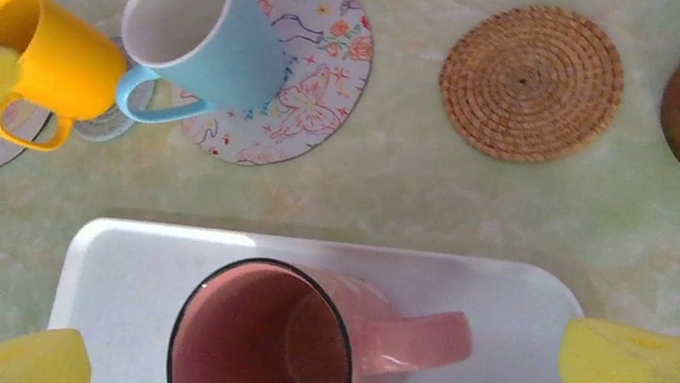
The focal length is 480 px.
Determine which of the woven coaster located at column 531, row 83 and the pink cup is closer to the gripper's fingertips and name it.
the pink cup
Considering only the image's vertical axis, to reach the white tray located at column 494, row 343, which way does the woven coaster located at column 531, row 83 need to move?
down
In the picture, would the pink cup be moved right or left to get to the white tray located at column 494, row 343?
right
Would moving the gripper ahead by 3.7 inches carry its fingertips past the white tray located at column 494, row 343?
no
